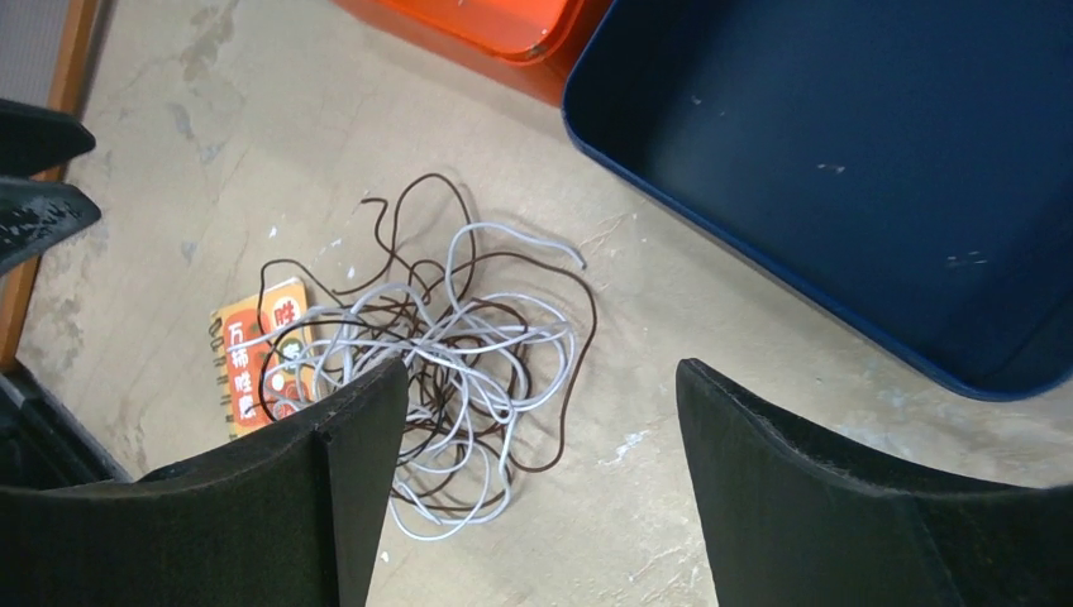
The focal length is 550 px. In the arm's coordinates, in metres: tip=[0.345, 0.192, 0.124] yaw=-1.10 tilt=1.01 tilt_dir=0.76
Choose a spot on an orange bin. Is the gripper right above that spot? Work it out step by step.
Orange bin: pixel (511, 30)
Going straight down, the gripper lands at: (643, 357)
Error right in the picture ≈ -0.057 m
Error up in the picture ≈ 0.156 m
Picture right, in the arm's axes = (cos(yaw), sin(yaw)) = (cos(-1.10), sin(-1.10)) = (0.454, -0.891)
Picture up, in the arm's axes = (-sin(yaw), cos(yaw)) = (0.891, 0.454)
Move = error right × picture right + error up × picture up = -0.057 × (0.454, -0.891) + 0.156 × (0.891, 0.454) = (0.113, 0.122) m
Target = tip + move = (0.345, 0.192) + (0.113, 0.122) = (0.458, 0.314) m
Distance to move = √(0.113² + 0.122²) = 0.166 m
Lined up (within 0.02 m)? 0.166 ≥ 0.02, so no
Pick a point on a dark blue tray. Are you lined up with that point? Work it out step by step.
Dark blue tray: pixel (843, 129)
Going straight down, the gripper lands at: (643, 357)
Error right in the picture ≈ 0.084 m
Error up in the picture ≈ 0.092 m
Picture right, in the arm's axes = (cos(yaw), sin(yaw)) = (cos(-1.10), sin(-1.10)) = (0.454, -0.891)
Picture up, in the arm's axes = (-sin(yaw), cos(yaw)) = (0.891, 0.454)
Move = error right × picture right + error up × picture up = 0.084 × (0.454, -0.891) + 0.092 × (0.891, 0.454) = (0.120, -0.033) m
Target = tip + move = (0.345, 0.192) + (0.120, -0.033) = (0.465, 0.159) m
Distance to move = √(0.120² + (-0.033)²) = 0.124 m
Lined up (within 0.02 m)? 0.124 ≥ 0.02, so no
